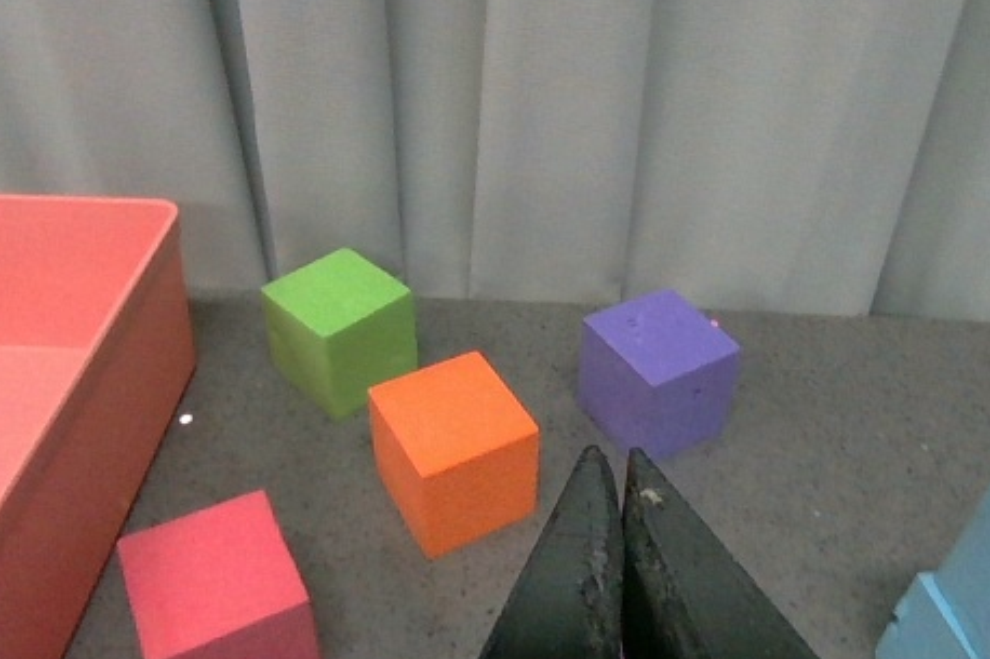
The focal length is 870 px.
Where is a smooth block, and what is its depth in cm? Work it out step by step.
Location: (217, 593)
Edge pixels: (140, 643), (303, 586)
Size in pixels = sqrt((303 - 140)^2 + (643 - 586)^2) = 173 px
True size ≈ 5.8 cm
Depth = focal length * true size / size in pixels = 870 * 5.8 / 173 = 29.2 cm
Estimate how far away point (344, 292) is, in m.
0.47
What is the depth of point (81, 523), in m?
0.36
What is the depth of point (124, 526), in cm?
41.4
